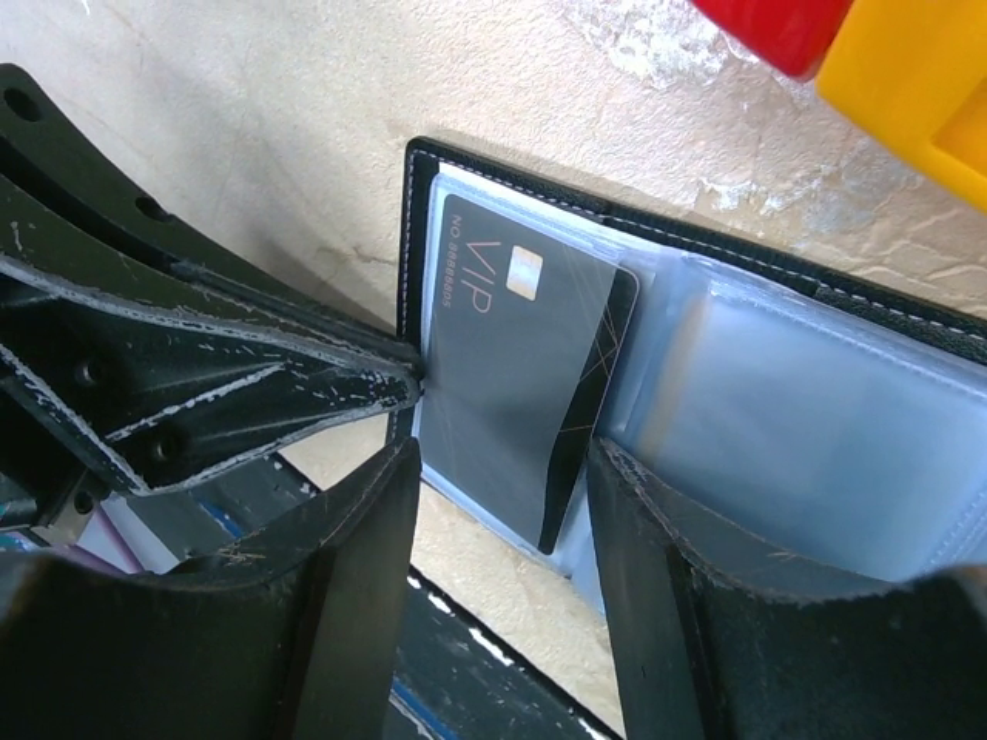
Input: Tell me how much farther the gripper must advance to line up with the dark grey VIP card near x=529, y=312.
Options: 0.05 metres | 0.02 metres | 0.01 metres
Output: 0.02 metres
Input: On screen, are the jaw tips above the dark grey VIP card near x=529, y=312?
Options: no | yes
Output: no
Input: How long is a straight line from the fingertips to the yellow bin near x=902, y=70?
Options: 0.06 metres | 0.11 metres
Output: 0.11 metres
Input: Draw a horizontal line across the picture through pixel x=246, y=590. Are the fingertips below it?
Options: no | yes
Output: no
